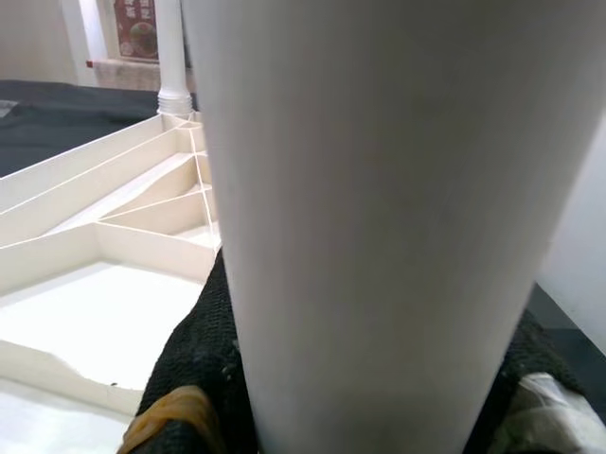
(1) Which is the closer of the two, pixel (238, 384) or pixel (458, 82)?
Solution: Pixel (458, 82)
(2) what depth is pixel (224, 313) at
[mm]
Solution: Approximately 66 mm
(3) What's the camera's distance to pixel (149, 420)? [mm]
Solution: Approximately 56 mm
(4) Quick check: how far is pixel (224, 313) from pixel (149, 420)? [mm]
Solution: Approximately 19 mm
(5) Pixel (105, 357) is how far from the camera? [mm]
Solution: Approximately 196 mm
(6) Tell me the distance from the viewpoint to pixel (150, 251). [mm]
Solution: Approximately 266 mm
